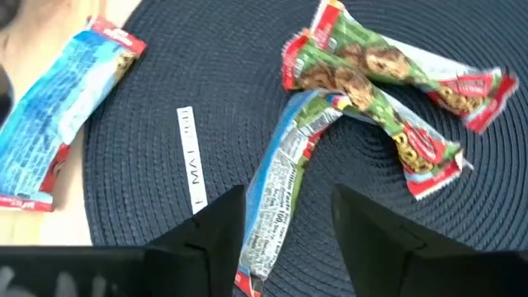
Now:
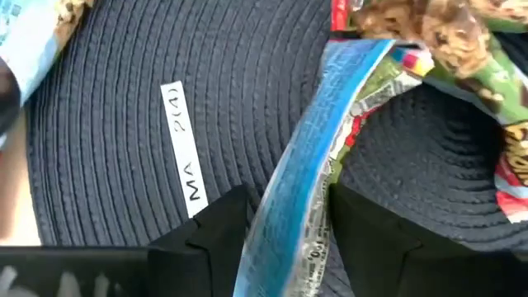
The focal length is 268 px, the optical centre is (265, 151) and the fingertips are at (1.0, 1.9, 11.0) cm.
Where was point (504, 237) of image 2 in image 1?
[416, 210]
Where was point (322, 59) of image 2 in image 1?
[282, 99]
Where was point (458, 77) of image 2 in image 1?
[360, 110]
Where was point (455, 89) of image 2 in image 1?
[362, 117]
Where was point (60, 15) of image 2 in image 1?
[119, 63]
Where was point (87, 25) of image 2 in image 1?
[133, 69]
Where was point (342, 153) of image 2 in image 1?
[302, 161]
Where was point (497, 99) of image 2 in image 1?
[382, 121]
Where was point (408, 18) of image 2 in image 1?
[328, 80]
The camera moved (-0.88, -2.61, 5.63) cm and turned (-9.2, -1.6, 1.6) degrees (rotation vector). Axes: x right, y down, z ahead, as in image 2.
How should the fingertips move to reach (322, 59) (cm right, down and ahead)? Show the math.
Same point in image 1: (282, 99)
Lens distortion: small
With the camera's turn undone = (282, 99) rotated by (9.2, 1.6, -1.6) degrees = (288, 52)
Shift in x = 288 - 322 = -34 px
Pixels from centre = 288 - 265 = 23 px
Depth = (focal length * move right - pixels from centre * move ahead) / shift = (268 * (-0.88) - 23 * 5.63) / (-34) = (-235.84 - 129.49) / (-34) = -365.33 / (-34) = 10.7 cm
Right of the camera = (x - centre x) * depth / focal length = (322 - 265) * 10.7 / 268 = 2.3 cm
Down from the camera = (y - centre y) * depth / focal length = (59 - 151) * 10.7 / 268 = -3.7 cm
From the fingertips = (right, down, depth) - fingertips = (2.3, -3.7, 10.7) - (1.0, 1.9, 11.0) = (1.3, -5.6, -0.3) cm
Between the fingers? no
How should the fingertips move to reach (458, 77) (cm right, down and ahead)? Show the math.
Same point in image 1: (360, 110)
Lens distortion: small
With the camera's turn undone = (360, 110) rotated by (9.2, 1.6, -1.6) degrees = (371, 61)
Shift in x = 371 - 458 = -87 px
Pixels from centre = 371 - 265 = 106 px
Depth = (focal length * move right - pixels from centre * move ahead) / shift = (268 * (-0.88) - 106 * 5.63) / (-87) = (-235.84 - 596.78) / (-87) = -832.62 / (-87) = 9.6 cm
Right of the camera = (x - centre x) * depth / focal length = (458 - 265) * 9.6 / 268 = 6.9 cm
Down from the camera = (y - centre y) * depth / focal length = (77 - 151) * 9.6 / 268 = -2.7 cm
From the fingertips = (right, down, depth) - fingertips = (6.9, -2.7, 9.6) - (1.0, 1.9, 11.0) = (5.9, -4.6, -1.4) cm
Between the fingers? no
